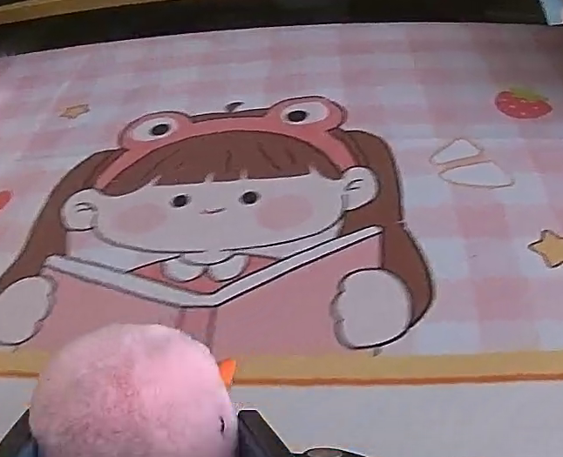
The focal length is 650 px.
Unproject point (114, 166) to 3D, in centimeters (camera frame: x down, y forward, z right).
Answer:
(-3.7, 37.6, -9.8)

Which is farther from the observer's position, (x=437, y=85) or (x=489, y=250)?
(x=437, y=85)

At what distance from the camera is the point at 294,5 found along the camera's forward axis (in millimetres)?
545

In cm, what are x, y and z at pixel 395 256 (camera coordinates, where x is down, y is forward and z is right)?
(1.2, 29.4, 5.2)

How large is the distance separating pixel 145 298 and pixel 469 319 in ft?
0.464

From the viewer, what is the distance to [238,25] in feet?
1.837

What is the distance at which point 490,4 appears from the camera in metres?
0.526

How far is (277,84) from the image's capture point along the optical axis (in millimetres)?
440

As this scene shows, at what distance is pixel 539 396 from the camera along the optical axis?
0.227 m

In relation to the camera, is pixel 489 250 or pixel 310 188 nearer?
pixel 489 250

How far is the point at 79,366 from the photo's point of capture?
0.119 m

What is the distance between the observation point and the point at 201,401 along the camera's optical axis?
0.390 ft

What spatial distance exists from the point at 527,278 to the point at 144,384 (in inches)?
8.26

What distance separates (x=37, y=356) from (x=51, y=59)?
351 millimetres

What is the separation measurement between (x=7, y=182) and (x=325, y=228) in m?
0.203

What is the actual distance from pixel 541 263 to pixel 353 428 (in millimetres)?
123

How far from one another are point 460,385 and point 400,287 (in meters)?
0.057

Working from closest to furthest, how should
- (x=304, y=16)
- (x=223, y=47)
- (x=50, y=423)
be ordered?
(x=50, y=423) → (x=223, y=47) → (x=304, y=16)

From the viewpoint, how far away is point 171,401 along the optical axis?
0.377ft

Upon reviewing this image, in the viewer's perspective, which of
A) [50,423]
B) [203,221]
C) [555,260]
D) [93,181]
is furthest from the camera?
[93,181]

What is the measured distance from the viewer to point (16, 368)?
10.10 inches

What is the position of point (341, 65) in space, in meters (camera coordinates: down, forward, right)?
(-0.115, 0.455, 0.045)

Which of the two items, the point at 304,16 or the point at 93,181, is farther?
the point at 304,16
